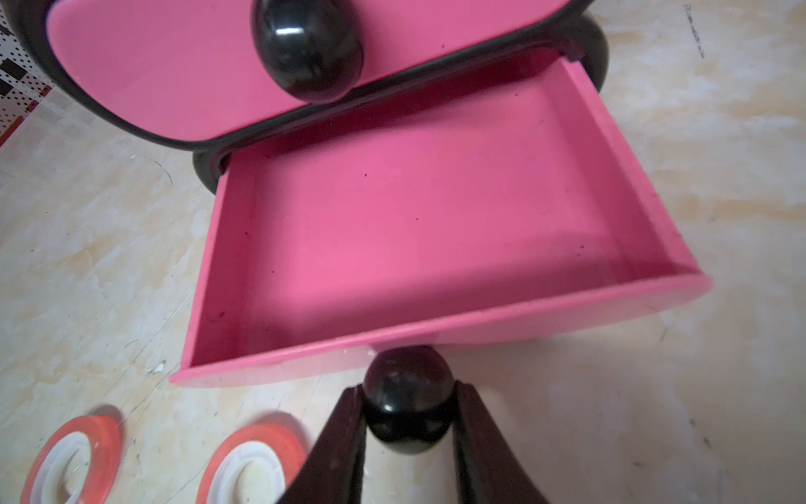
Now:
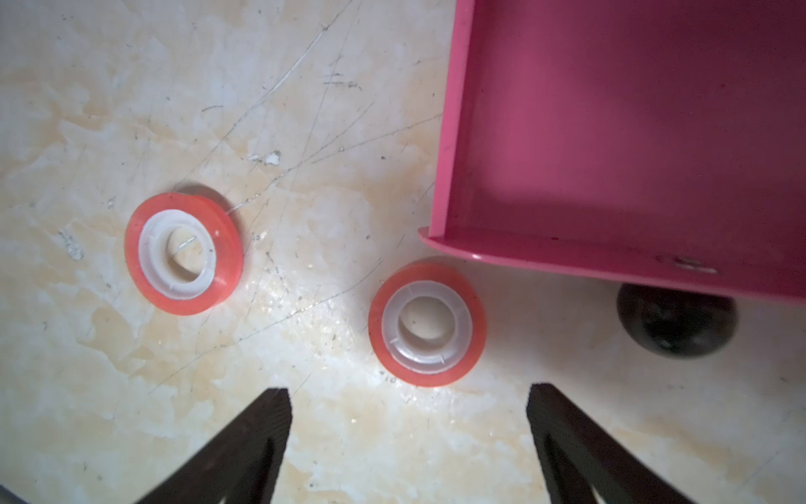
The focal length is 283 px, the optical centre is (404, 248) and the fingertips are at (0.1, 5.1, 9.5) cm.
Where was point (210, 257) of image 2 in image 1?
[84, 472]
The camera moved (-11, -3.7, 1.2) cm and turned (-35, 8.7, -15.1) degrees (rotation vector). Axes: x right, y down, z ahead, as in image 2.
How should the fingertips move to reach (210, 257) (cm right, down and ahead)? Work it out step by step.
Match in image 1: (84, 472)
Lens distortion: small
Without the rotation = (84, 472) rotated by (35, -8.7, 15.1) degrees = (14, 195)
Disparity in x = 14 - 210 = -196 px
Pixels from centre = 14 - 404 = -390 px
Depth = (focal length × move right - pixels from centre × move ahead) / disparity = (283 × (-11) - (-390) × 1.2) / (-196) = (-3113 - (-468)) / (-196) = -2645 / (-196) = 13.5 cm
Right of the camera = (x - centre x) × depth / focal length = (210 - 404) × 13.5 / 283 = -9.3 cm
Down from the camera = (y - centre y) × depth / focal length = (257 - 248) × 13.5 / 283 = 0.4 cm
From the fingertips = (right, down, depth) - fingertips = (-9.3, 0.4, 13.5) - (0.1, 5.1, 9.5) = (-9.4, -4.7, 4.0) cm
Between the fingers? no
